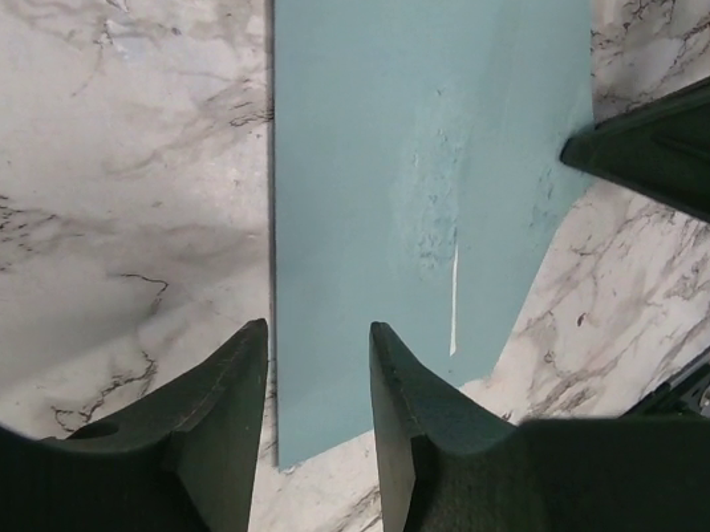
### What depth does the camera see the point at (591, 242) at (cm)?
30.4 cm

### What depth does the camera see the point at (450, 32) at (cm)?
18.4 cm

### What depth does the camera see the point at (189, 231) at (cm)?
15.3 cm

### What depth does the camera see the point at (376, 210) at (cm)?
19.3 cm

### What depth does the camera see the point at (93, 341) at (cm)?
14.7 cm

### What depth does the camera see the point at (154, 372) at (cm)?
16.2 cm

